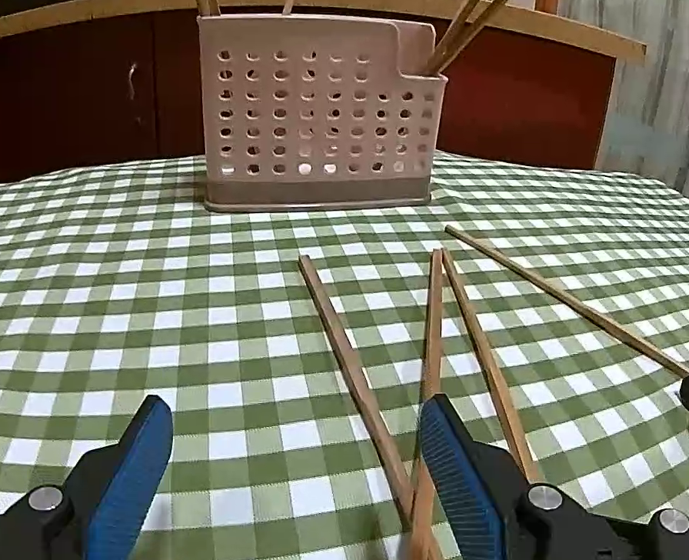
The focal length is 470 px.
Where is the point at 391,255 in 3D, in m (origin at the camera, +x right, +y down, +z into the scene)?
(0.031, -0.017, 0.312)

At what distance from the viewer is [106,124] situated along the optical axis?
27.90 inches

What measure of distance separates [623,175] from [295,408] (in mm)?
571

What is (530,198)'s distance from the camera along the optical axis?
43.1 cm

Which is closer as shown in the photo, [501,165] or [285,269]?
[285,269]

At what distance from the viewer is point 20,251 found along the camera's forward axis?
0.280 metres

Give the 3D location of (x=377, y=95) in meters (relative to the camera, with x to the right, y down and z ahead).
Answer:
(0.025, -0.133, 0.324)

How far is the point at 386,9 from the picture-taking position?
59.2 centimetres

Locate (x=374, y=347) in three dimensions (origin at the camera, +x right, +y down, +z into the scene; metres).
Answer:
(0.015, 0.033, 0.234)

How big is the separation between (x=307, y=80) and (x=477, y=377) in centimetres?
22.2

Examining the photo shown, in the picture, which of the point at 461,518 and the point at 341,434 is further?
the point at 341,434

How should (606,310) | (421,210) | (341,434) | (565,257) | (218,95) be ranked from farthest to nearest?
1. (421,210)
2. (565,257)
3. (218,95)
4. (606,310)
5. (341,434)

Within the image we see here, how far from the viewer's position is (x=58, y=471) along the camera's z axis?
0.149 metres

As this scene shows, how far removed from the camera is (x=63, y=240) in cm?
29.6

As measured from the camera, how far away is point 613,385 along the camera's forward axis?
0.219 metres

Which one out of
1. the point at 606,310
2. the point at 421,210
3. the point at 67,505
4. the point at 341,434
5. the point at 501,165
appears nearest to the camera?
the point at 67,505

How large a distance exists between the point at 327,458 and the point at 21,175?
0.901 m

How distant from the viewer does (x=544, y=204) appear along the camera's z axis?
16.58 inches

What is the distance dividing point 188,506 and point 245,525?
0.86 inches

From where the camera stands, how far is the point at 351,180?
0.358 meters

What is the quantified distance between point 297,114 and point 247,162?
0.051m

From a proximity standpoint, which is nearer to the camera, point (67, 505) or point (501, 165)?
point (67, 505)

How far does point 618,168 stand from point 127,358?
1.767m
